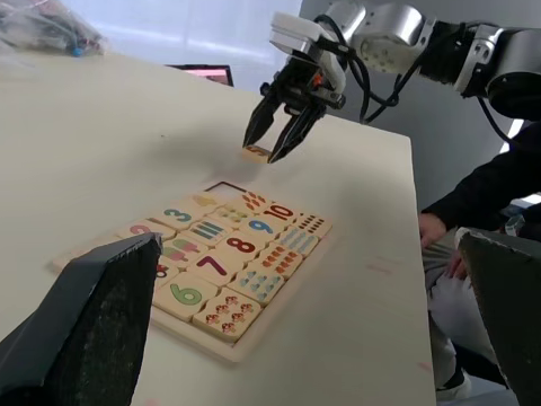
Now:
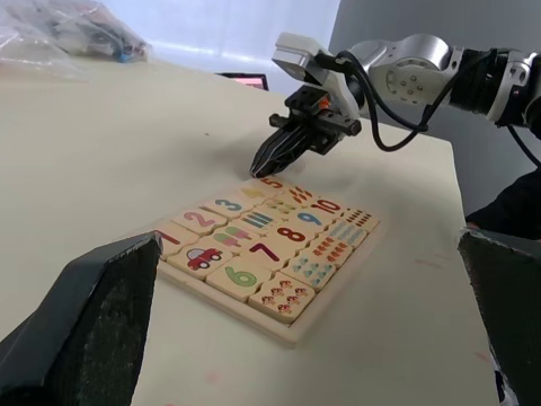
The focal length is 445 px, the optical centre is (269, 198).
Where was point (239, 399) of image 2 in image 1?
out of view
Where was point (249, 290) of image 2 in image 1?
[194, 308]
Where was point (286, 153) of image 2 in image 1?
moved
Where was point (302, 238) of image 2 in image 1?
[252, 248]
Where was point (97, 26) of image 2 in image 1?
[48, 19]
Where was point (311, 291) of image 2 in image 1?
[257, 307]
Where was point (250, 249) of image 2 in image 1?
[197, 263]
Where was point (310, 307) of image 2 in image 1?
[255, 324]
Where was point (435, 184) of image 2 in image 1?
[391, 183]
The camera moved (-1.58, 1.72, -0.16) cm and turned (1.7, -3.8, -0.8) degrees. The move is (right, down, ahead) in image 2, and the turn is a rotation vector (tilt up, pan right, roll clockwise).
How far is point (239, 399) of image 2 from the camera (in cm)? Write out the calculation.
Match in image 1: out of view, so can't triangulate
Depth ~ 18.6 cm
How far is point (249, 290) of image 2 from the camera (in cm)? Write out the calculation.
Match in image 1: (194, 308)
Lens distortion: small
Corrected for the turn = (194, 308) rotated by (-1.7, 3.8, 0.8) degrees = (222, 320)
Parallax in y = 320 - 290 = 30 px
Pixels from centre = 320 - 198 = 122 px
Depth = (focal length * move down - pixels from centre * move ahead) / parallax = (445 * 1.72 - 122 * (-0.16)) / 30 = (765.4 - (-19.52)) / 30 = 784.92 / 30 = 26.2 cm
